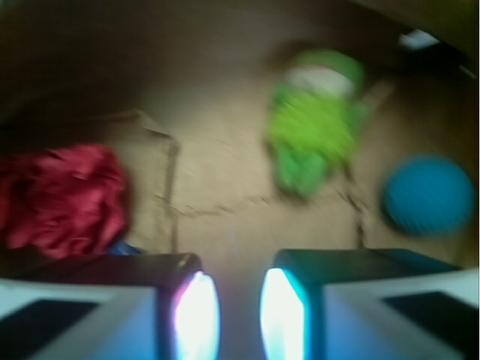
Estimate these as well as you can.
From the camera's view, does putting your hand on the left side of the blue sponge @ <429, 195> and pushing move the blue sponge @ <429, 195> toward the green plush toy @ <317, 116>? no
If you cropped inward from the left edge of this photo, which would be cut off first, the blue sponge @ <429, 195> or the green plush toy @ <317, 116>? the green plush toy
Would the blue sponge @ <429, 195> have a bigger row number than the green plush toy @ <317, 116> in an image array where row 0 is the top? yes
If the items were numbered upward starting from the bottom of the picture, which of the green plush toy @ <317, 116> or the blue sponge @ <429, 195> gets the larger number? the green plush toy
